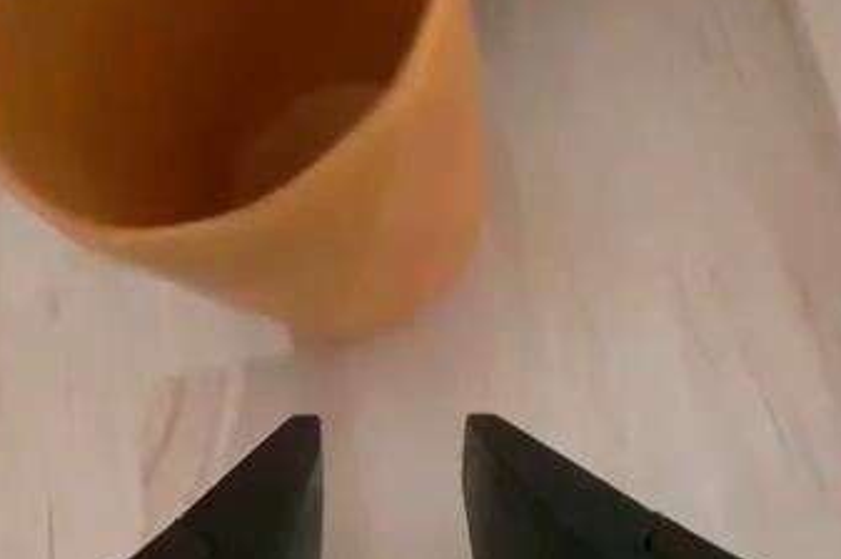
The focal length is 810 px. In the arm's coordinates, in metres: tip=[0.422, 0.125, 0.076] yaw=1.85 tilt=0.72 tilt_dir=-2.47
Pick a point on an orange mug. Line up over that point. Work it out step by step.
Orange mug: at (220, 61)
Spot straight below the gripper: (492, 489)
Offset right in the picture ≈ -0.048 m
Offset up in the picture ≈ 0.092 m
Picture right, in the arm's axes = (cos(yaw), sin(yaw)) = (cos(1.85), sin(1.85)) = (-0.276, 0.961)
Picture up, in the arm's axes = (-sin(yaw), cos(yaw)) = (-0.961, -0.276)
Move = offset right × picture right + offset up × picture up = -0.048 × (-0.276, 0.961) + 0.092 × (-0.961, -0.276) = (-0.075, -0.072) m
Target = tip + move = (0.422, 0.125) + (-0.075, -0.072) = (0.347, 0.053) m
Length of the move = √((-0.075)² + (-0.072)²) = 0.104 m
Lined up to begin with (within 0.02 m)? 0.104 ≥ 0.02, so no
